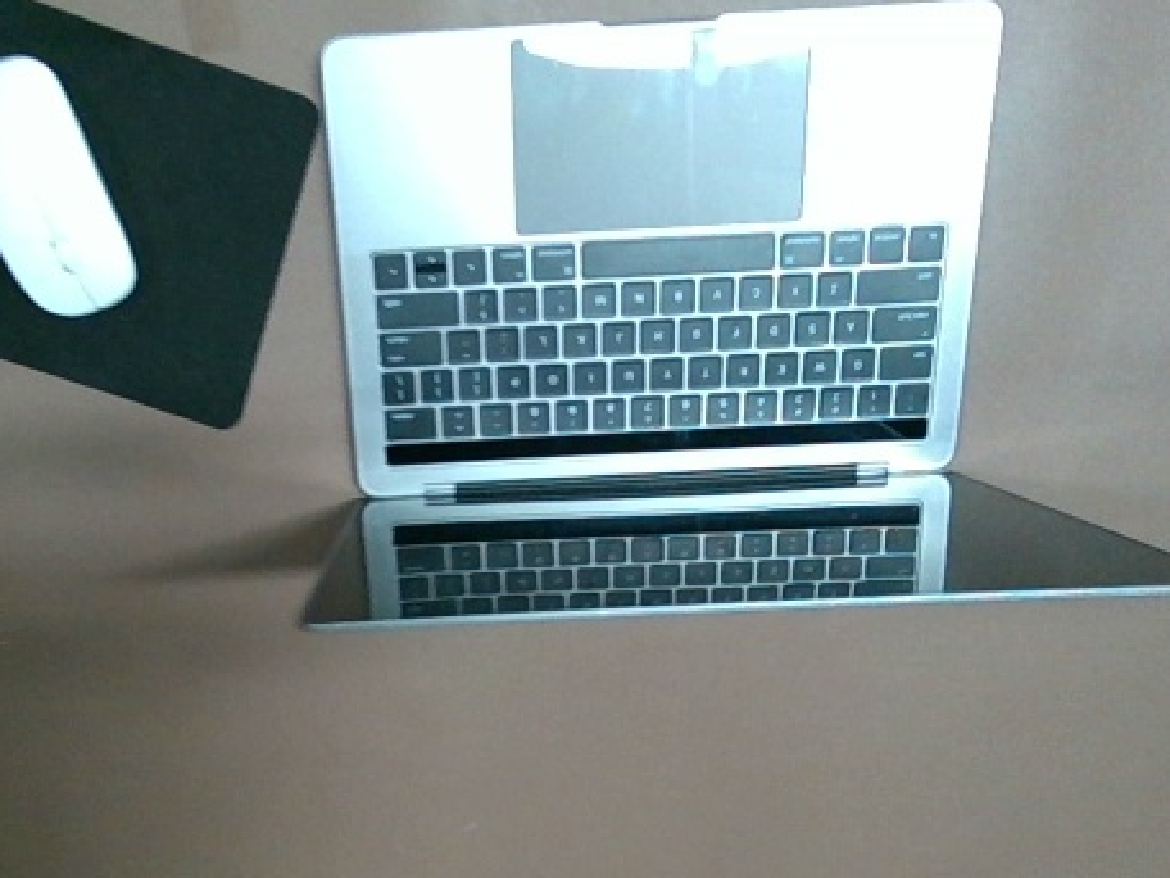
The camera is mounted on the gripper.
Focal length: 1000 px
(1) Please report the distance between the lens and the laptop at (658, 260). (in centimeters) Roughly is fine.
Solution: 47
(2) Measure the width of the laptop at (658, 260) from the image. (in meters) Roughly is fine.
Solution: 0.30
